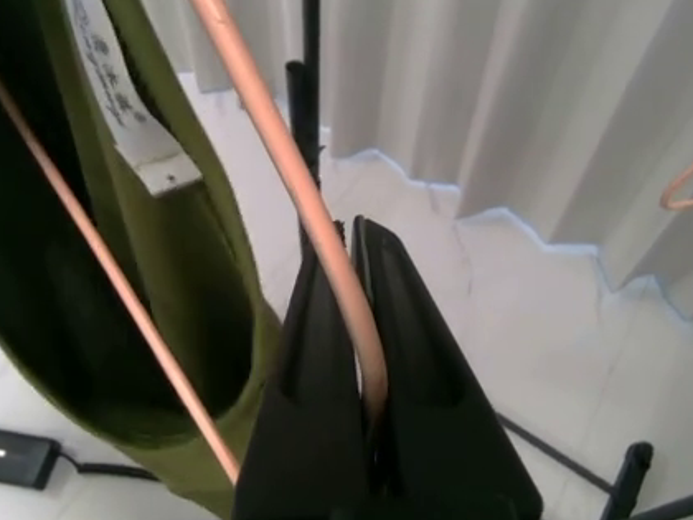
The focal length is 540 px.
Can you tell how far the spot at (612,400) is from the camera?
Options: 2.58 metres | 1.23 metres
1.23 metres
What is the distance between the camera and the spot at (358,149)?
Options: 4.65 metres | 2.72 metres | 7.93 metres | 1.60 metres
1.60 metres
How do the spot at (330,164) and the spot at (594,314) compare, which is closer to the camera?
Options: the spot at (594,314) | the spot at (330,164)
the spot at (594,314)
Compute the norm of the vector from the spot at (381,61) to the spot at (358,101).
Options: 0.06 metres | 0.13 metres
0.13 metres
